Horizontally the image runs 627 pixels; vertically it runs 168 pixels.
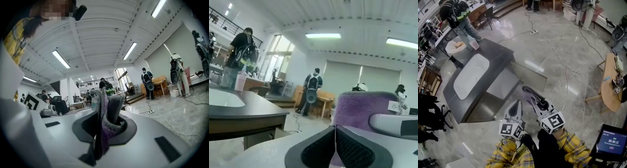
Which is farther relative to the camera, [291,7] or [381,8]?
[291,7]

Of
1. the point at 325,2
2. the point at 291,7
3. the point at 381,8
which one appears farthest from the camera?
the point at 291,7

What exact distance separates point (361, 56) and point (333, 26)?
77.12 inches

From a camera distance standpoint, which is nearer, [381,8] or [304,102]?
[381,8]

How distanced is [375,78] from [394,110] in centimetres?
396.4

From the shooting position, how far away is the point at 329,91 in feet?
13.416

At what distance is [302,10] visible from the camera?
2.131 meters

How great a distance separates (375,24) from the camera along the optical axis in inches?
61.63

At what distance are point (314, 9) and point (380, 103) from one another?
2.777 metres

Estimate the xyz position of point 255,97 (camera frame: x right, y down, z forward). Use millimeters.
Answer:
(-420, 92, 602)

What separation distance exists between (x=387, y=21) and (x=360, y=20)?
0.691m

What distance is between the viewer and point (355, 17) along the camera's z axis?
177.3 cm

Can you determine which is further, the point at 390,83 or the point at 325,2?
the point at 390,83

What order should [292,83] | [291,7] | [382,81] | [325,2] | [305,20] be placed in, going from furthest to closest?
[292,83] > [382,81] > [305,20] > [291,7] > [325,2]

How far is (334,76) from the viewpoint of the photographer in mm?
4076

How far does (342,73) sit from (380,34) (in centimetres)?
235.8

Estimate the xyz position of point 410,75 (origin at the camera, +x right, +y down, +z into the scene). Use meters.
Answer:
(3.951, -0.356, 2.299)

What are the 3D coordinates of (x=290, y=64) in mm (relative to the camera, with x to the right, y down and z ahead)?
(-1367, -1119, 5123)

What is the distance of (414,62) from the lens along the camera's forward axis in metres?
2.060

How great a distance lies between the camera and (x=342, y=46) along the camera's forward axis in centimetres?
334.2

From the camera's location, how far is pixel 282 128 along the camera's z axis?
1.526 feet

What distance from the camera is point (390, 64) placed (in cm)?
279.9

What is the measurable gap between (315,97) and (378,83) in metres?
2.720
